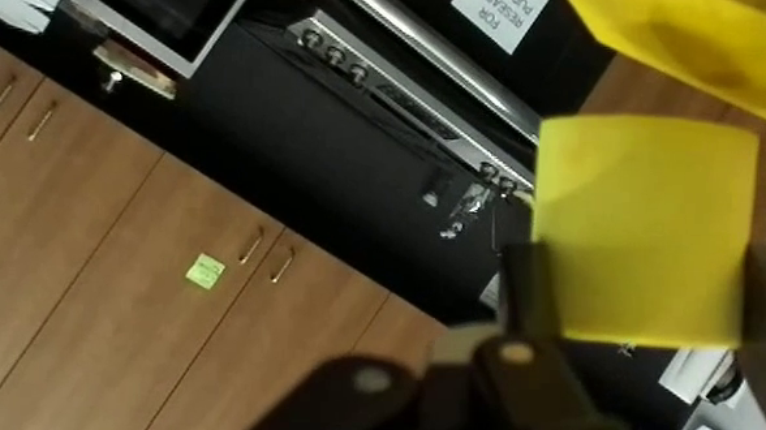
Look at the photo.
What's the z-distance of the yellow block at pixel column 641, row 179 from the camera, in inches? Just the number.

6

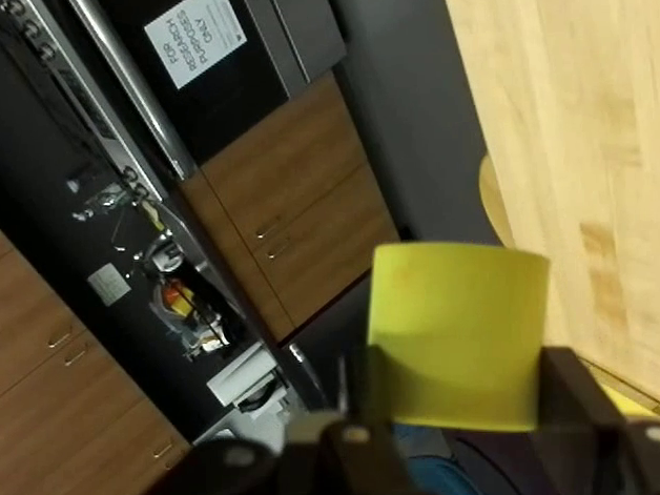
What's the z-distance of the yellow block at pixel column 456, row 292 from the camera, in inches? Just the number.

6

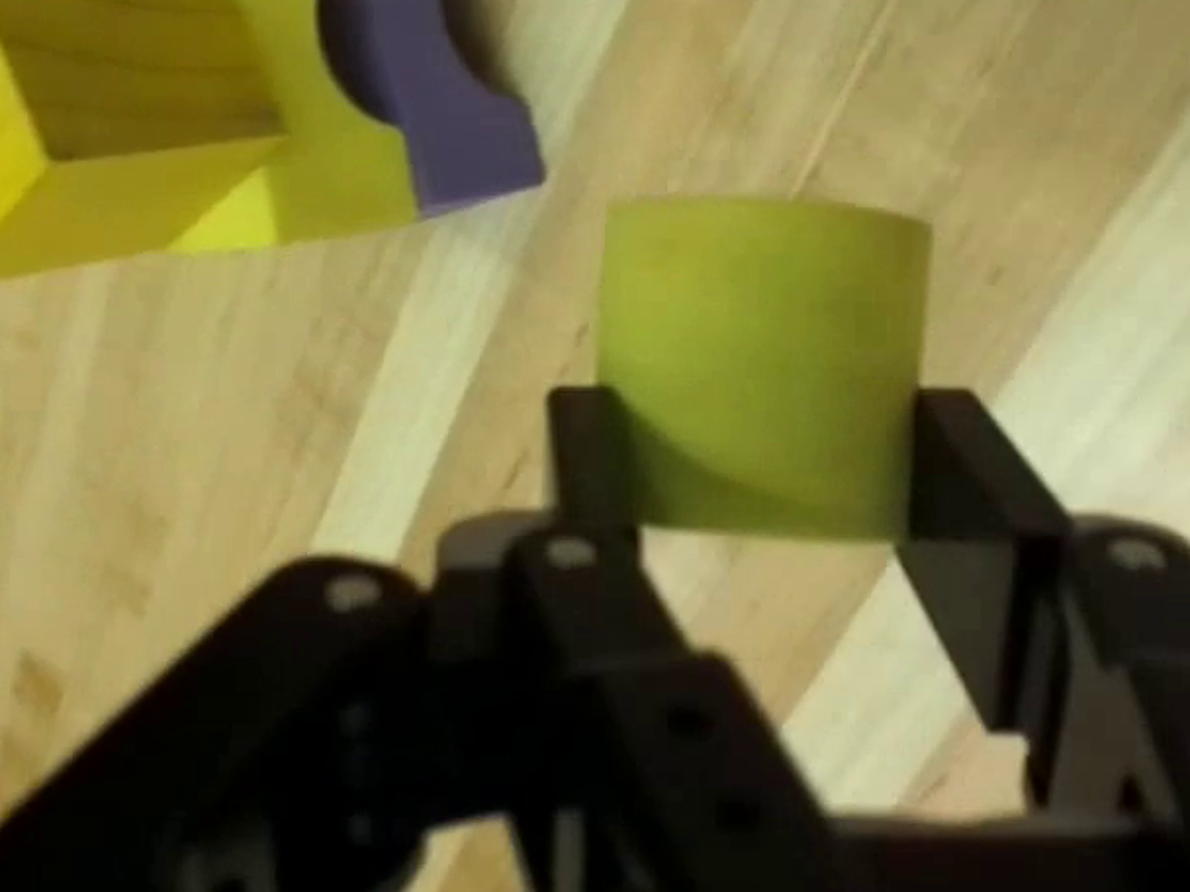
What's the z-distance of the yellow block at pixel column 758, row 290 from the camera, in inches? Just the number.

6

